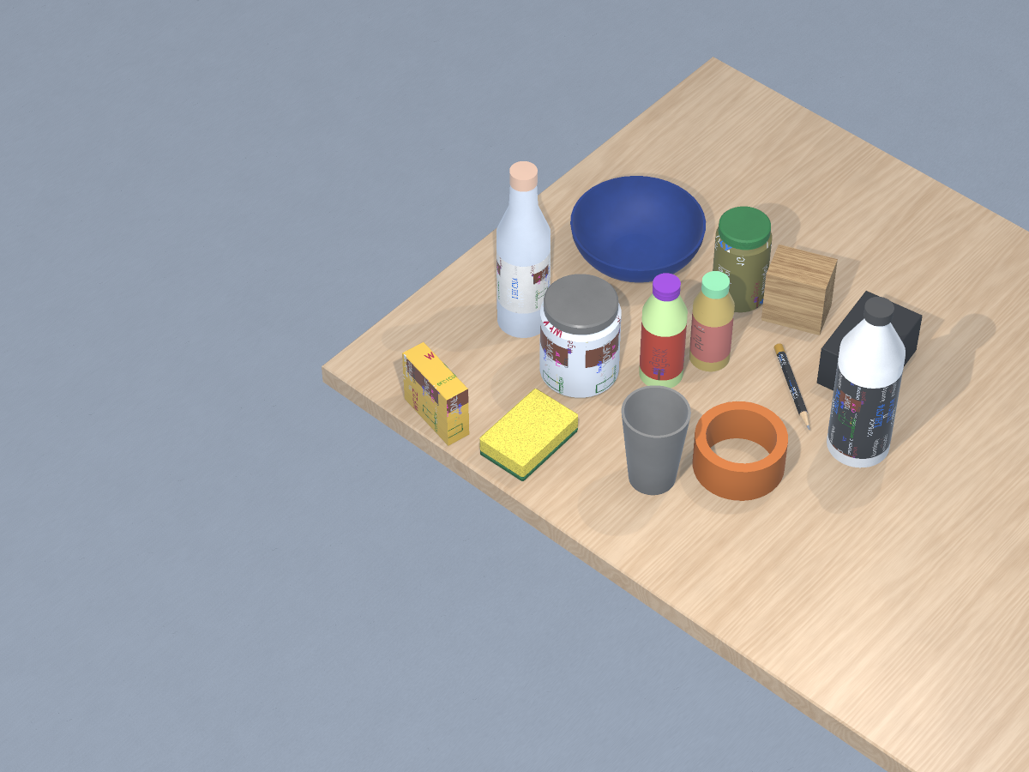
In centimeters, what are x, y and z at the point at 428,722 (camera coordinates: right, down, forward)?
(-11.8, 46.1, 337.3)

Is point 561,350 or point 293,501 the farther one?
point 293,501

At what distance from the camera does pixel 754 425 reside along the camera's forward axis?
105.05 inches

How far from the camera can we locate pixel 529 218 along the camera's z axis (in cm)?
267.0

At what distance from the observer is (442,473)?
3.67 m

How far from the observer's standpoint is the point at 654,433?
2.64 m

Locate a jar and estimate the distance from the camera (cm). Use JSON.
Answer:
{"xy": [580, 335], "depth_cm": 265.4}

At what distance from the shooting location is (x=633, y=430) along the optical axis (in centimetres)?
255.7

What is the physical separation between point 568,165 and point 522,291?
1406 millimetres

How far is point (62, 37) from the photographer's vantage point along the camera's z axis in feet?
14.22

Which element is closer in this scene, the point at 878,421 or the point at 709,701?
the point at 878,421

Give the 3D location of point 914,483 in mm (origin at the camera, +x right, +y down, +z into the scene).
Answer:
(430, 105, 2647)

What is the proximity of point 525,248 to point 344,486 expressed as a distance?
104.5cm

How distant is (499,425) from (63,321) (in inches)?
55.25

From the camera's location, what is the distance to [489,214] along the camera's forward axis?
4036 millimetres

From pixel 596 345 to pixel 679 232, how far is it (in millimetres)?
278

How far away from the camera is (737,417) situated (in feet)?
8.74

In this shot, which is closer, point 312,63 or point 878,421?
point 878,421
